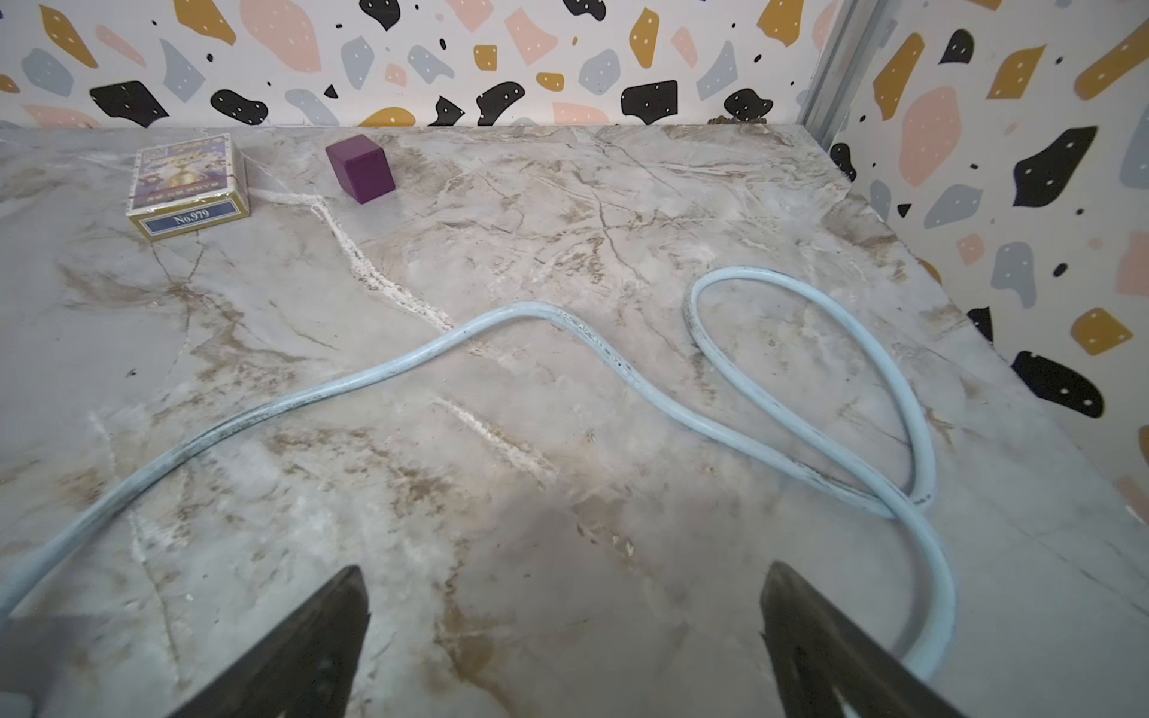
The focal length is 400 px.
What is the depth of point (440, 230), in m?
0.271
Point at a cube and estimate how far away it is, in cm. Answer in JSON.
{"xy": [356, 158], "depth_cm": 27.2}
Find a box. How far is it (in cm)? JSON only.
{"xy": [189, 180], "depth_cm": 26.8}
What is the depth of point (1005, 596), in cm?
14.5
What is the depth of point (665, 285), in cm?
24.2
